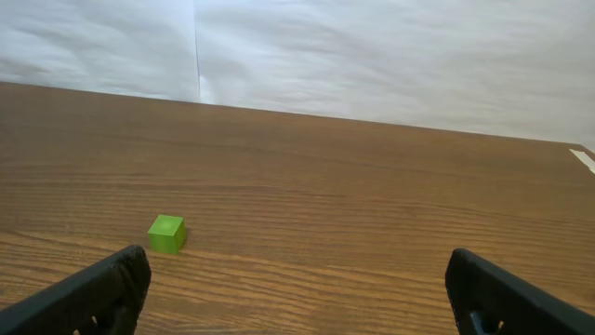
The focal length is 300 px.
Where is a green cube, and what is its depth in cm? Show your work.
Pixel: (167, 234)
Edges: (148, 234), (185, 234)
Apparent size = 185 - 148 = 37 px
Real size ≈ 3.5 cm
Distance = focal length * real size / apparent size = 300 * 3.5 / 37 = 28.4 cm
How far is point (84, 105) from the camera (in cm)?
57.1
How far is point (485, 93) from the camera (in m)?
0.573
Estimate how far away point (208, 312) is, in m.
0.256
